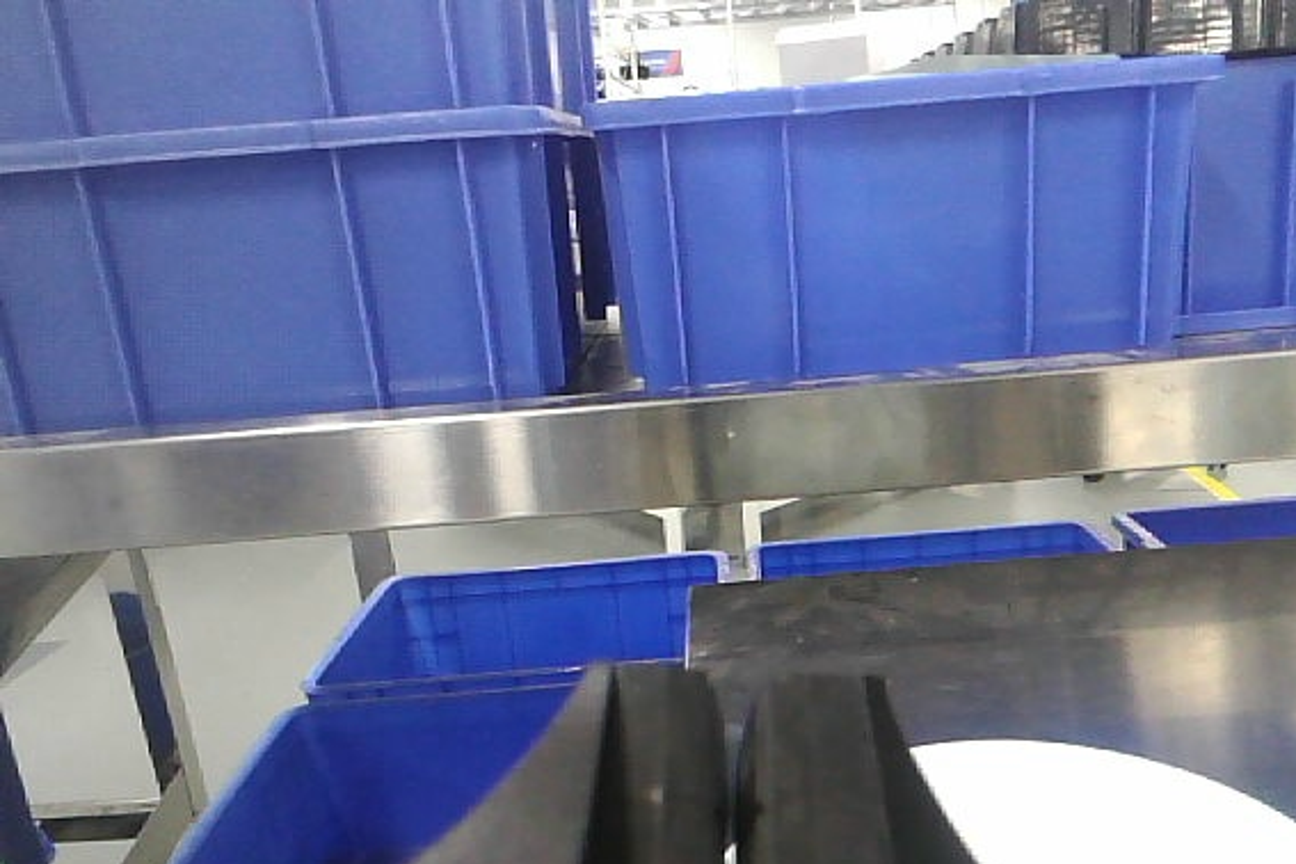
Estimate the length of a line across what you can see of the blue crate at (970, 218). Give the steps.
Physical size: about 32.4 cm
Endpoints: (613, 250), (1185, 199)
Size in pixels = sqrt((1185 - 613)^2 + (250 - 199)^2) = 574 px
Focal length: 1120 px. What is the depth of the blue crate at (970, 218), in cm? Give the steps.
Depth = focal length * physical size / size in pixels = 1120 * 32.4 / 574 = 63.2 cm
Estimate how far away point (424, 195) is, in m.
0.616
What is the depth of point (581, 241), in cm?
85.4
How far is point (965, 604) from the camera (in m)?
0.565
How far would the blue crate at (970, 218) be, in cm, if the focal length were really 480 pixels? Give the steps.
Depth = focal length * physical size / size in pixels = 480 * 32.4 / 574 = 27.1 cm
